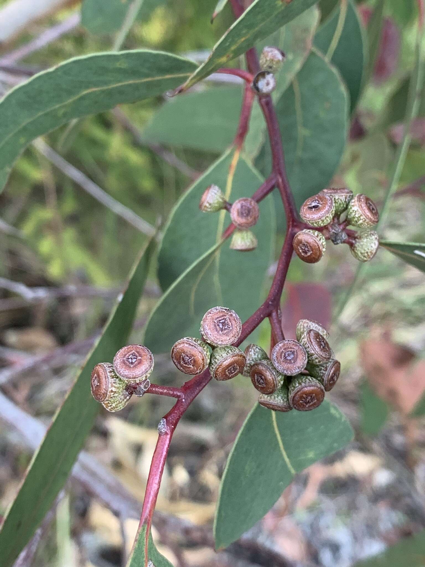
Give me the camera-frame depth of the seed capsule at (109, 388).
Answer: 10.8 cm.
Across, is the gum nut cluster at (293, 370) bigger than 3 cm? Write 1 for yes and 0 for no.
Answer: 0
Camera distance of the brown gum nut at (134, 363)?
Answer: 10.7 cm.
